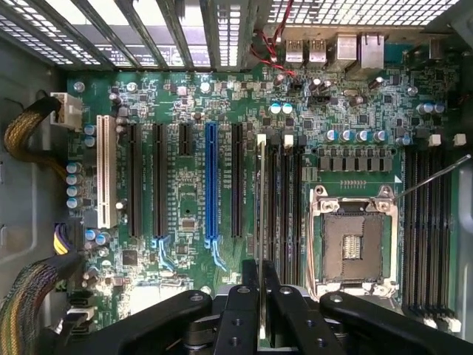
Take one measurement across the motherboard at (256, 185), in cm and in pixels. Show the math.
Real size ≈ 27.3 cm
Opposite edges: (67, 202), (405, 173)
Apparent size = √((405 - 67)² + (202 - 173)²) = 339 px
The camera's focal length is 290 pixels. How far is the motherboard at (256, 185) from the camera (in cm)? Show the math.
Distance = focal length × real size / apparent size = 290 × 27.3 / 339 = 23.4 cm
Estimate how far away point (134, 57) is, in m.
0.21
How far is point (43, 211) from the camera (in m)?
0.21
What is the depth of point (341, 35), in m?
0.21
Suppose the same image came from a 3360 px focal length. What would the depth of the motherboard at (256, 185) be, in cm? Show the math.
Distance = focal length × real size / apparent size = 3360 × 27.3 / 339 = 270.6 cm
